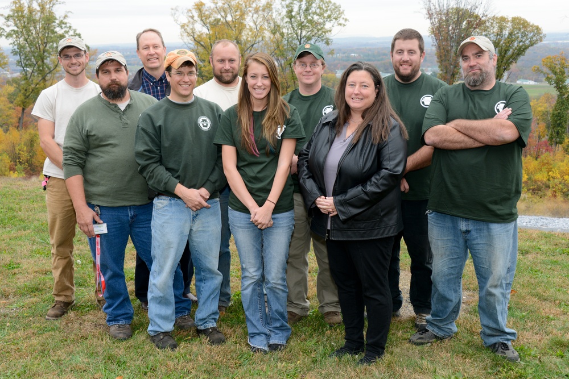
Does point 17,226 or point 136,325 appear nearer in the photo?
point 136,325

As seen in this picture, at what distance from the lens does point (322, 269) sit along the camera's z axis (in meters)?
4.94

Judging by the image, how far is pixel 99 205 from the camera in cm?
421

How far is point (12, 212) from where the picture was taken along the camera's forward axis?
31.9ft

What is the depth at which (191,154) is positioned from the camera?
3941 mm

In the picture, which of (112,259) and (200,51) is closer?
(112,259)

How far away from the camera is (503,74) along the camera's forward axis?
37.8 metres

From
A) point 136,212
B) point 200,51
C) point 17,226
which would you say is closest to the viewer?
point 136,212

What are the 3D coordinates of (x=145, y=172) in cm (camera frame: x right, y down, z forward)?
(-115, -14, 390)

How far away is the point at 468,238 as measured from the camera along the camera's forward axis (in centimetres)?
389

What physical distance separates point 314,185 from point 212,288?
1360 millimetres

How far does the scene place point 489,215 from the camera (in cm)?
371

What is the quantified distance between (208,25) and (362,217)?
38.5m

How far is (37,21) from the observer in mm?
37719

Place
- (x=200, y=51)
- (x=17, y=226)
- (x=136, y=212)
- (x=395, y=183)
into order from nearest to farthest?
(x=395, y=183) → (x=136, y=212) → (x=17, y=226) → (x=200, y=51)

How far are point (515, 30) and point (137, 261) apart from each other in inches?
1703

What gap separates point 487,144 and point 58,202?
3967mm

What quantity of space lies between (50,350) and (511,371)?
3.79 m

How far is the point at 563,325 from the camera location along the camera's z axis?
15.0ft

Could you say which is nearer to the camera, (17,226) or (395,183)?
(395,183)

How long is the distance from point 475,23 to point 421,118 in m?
32.6

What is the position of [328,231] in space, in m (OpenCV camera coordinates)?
(0.35, 0.33, 3.74)

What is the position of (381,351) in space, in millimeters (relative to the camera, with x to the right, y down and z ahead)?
(786, 1314, 3820)
